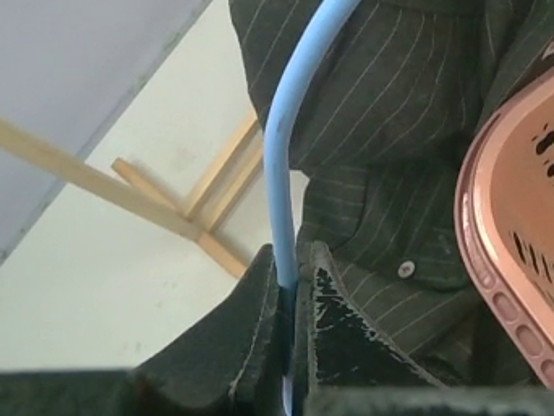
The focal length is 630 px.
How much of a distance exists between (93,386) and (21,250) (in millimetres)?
700

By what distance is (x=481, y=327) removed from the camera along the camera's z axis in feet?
1.13

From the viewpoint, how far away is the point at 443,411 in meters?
0.03

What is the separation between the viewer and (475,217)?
249 mm

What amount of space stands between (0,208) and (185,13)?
0.29 meters

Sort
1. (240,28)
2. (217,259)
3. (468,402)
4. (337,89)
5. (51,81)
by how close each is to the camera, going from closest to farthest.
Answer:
(468,402), (240,28), (337,89), (217,259), (51,81)

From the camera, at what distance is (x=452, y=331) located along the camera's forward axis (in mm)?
339

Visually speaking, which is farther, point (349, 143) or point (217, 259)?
point (217, 259)

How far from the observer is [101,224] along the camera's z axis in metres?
0.63

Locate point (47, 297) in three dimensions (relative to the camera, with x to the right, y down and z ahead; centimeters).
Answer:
(-21.9, 8.4, 63.5)

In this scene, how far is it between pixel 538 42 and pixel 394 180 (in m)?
0.17

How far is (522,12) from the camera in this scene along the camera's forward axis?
24.8cm

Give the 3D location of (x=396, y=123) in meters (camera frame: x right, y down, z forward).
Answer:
(0.055, -0.039, 0.286)

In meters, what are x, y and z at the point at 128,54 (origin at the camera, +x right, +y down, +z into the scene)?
(-0.161, -0.169, 0.691)

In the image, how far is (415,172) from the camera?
39.5 cm

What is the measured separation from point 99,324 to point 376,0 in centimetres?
44.1

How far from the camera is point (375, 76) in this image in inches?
10.47

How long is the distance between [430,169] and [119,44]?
423 millimetres

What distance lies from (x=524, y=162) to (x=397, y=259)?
5.52 inches

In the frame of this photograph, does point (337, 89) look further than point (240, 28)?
Yes

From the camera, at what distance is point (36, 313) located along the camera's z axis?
63.6 centimetres

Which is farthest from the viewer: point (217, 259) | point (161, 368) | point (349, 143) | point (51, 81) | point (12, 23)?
point (51, 81)

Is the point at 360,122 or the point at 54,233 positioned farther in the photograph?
the point at 54,233
